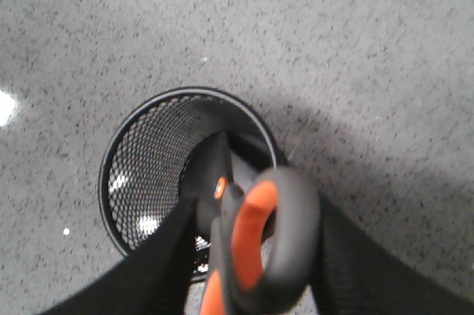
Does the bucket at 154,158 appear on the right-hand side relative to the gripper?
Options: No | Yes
No

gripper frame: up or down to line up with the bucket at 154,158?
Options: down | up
down

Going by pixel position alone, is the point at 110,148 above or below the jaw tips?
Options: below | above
above

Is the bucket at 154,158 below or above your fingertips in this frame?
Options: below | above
above

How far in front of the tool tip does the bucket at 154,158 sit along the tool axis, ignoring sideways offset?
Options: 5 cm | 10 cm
10 cm

